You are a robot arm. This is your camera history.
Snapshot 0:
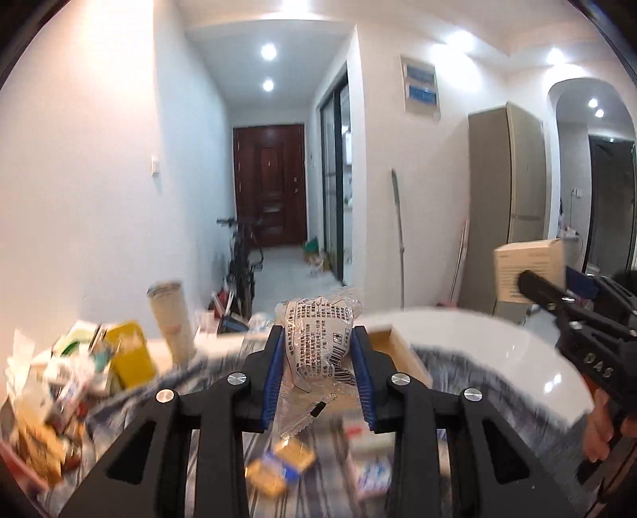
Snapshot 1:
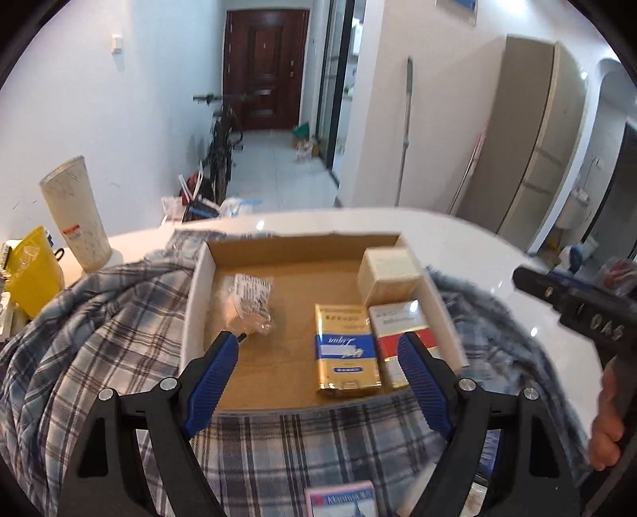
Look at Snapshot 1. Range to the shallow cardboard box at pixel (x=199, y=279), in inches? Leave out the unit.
8.9

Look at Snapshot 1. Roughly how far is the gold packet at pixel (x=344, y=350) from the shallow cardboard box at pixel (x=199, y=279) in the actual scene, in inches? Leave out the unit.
6.1

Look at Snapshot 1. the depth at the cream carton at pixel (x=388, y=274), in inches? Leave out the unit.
9.0

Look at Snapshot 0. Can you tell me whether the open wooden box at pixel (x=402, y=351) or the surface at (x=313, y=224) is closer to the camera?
open wooden box at pixel (x=402, y=351)

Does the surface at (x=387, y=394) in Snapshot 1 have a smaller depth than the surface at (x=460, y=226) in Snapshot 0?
Yes.

